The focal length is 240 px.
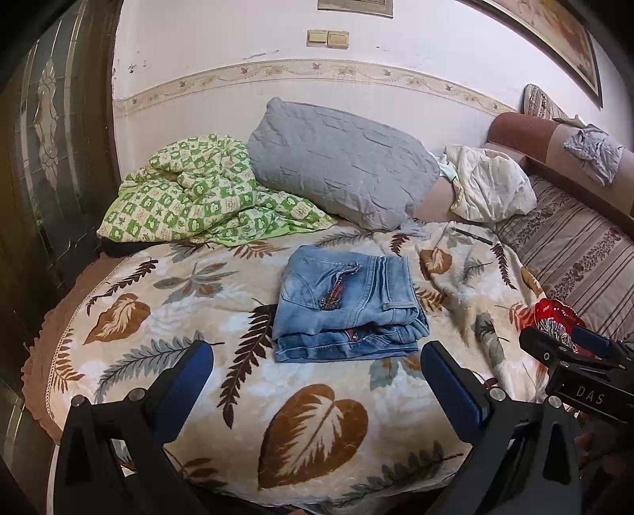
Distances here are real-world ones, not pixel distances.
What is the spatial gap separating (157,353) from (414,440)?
1.256 feet

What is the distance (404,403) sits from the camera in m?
0.272

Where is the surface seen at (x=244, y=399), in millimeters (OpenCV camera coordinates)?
(-90, 162, 271)

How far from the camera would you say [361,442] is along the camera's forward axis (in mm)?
233

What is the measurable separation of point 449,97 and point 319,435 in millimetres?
1284

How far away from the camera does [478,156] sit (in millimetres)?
709

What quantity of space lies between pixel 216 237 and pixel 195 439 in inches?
19.24

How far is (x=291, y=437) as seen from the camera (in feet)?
0.782

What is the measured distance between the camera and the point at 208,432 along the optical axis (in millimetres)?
228

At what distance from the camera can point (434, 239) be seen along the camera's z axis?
658 millimetres

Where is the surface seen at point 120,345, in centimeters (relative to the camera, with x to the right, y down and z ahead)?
(-33.1, 12.4, 30.2)

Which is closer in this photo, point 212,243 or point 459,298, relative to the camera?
point 459,298

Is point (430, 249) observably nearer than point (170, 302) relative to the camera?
No

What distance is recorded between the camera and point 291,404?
27.1 cm

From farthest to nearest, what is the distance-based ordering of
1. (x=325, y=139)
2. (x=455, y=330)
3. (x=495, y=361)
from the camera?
(x=325, y=139), (x=455, y=330), (x=495, y=361)

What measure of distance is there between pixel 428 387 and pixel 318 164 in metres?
0.603

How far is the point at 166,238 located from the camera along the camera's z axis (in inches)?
21.91
